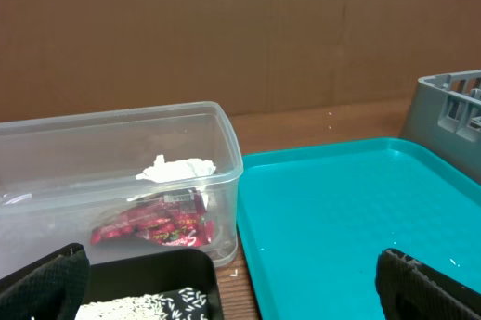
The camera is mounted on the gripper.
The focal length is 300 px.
how far do I still have to push forward to be even with the teal tray located at (341, 200)
Tell me briefly.
Answer:
24.2 cm more.
